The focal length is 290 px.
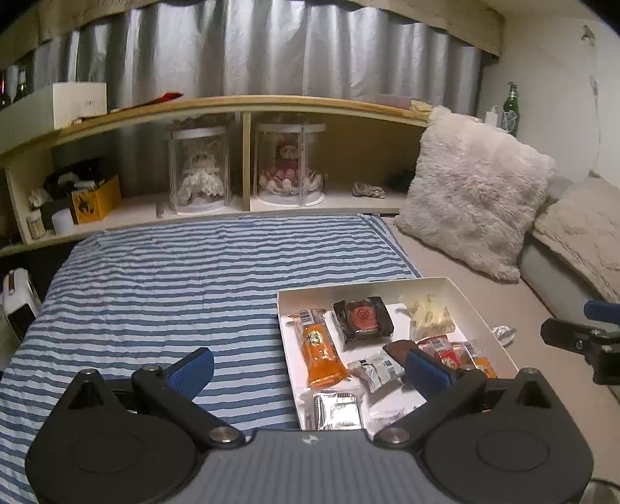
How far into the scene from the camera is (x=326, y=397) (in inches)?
12.45

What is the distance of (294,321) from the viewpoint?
1.490 feet

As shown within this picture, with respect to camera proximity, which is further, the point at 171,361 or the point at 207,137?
the point at 207,137

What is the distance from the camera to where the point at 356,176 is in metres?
0.964

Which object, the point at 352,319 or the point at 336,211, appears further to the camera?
the point at 336,211

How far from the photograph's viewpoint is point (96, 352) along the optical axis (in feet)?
1.100

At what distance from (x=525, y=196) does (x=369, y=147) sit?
559mm

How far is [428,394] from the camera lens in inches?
4.37

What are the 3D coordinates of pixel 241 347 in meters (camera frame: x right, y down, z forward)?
(-0.098, 0.093, 0.403)

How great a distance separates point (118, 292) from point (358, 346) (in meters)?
0.419

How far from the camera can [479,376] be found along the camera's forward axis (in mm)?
86

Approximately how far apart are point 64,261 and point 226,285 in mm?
593

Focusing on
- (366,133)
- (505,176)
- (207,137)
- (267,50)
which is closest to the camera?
(505,176)

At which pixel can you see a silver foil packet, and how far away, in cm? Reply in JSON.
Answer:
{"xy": [336, 409], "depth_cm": 30.4}

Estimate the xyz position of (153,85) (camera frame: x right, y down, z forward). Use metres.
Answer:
(-0.498, -0.630, 0.661)

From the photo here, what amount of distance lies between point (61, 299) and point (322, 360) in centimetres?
47.6

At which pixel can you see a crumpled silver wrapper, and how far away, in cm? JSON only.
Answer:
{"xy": [503, 333], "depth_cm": 45.4}

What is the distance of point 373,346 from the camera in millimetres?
425

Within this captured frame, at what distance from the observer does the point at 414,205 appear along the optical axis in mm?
690
